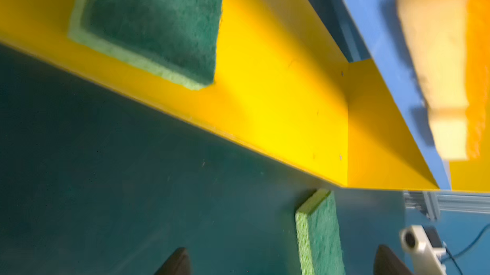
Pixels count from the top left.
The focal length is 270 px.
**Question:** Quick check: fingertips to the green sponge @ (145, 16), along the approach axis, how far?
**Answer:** 7.2 centimeters

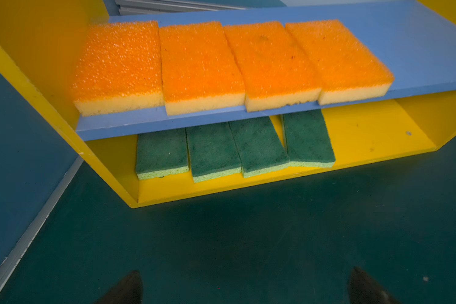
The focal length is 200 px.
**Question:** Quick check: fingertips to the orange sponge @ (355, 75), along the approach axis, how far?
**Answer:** 14.0 centimeters

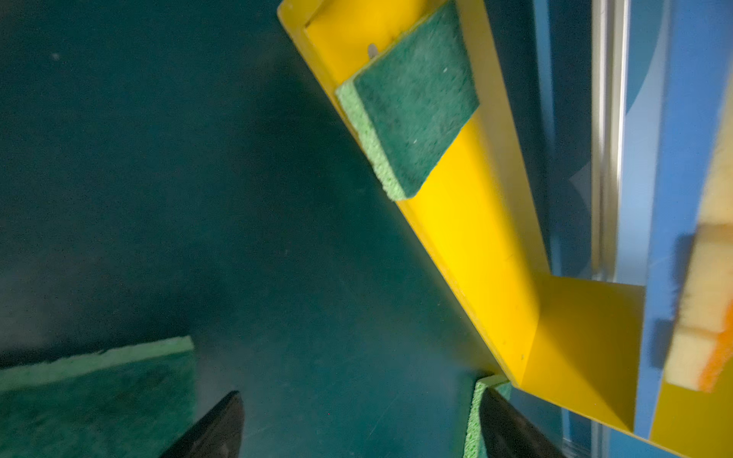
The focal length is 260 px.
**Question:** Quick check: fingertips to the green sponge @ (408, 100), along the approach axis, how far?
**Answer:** 11.4 centimeters

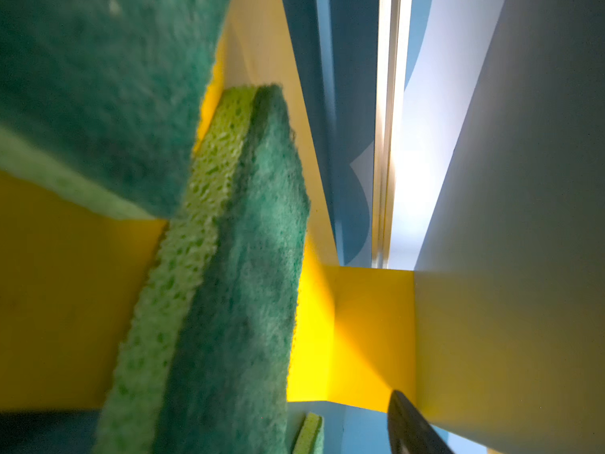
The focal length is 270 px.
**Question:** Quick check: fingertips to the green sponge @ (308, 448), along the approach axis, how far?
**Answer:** 9.3 centimeters

